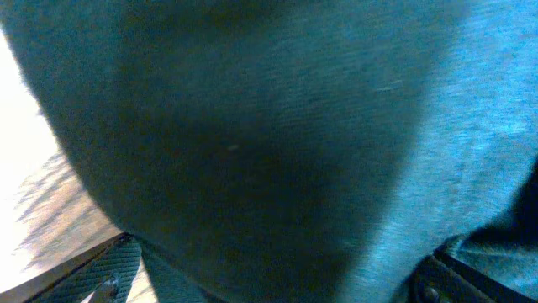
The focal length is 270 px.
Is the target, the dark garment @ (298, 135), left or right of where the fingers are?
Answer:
Right
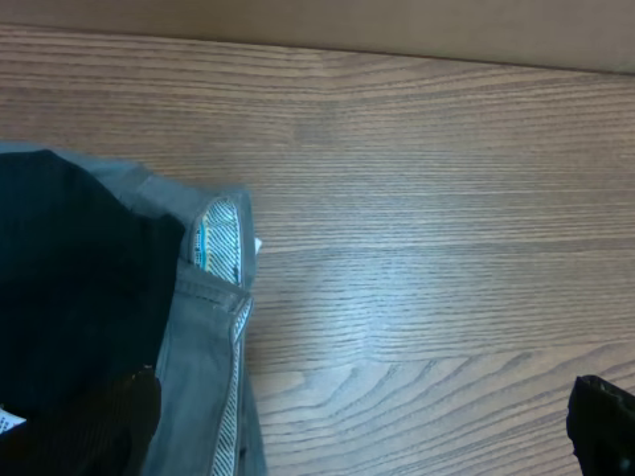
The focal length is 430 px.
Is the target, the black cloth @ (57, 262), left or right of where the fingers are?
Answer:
Left
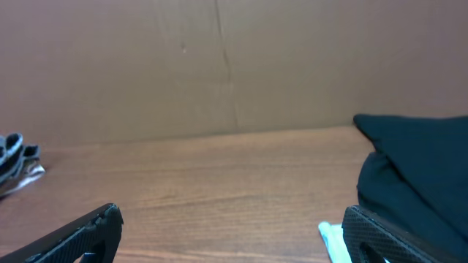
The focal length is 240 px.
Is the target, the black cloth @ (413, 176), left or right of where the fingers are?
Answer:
Right
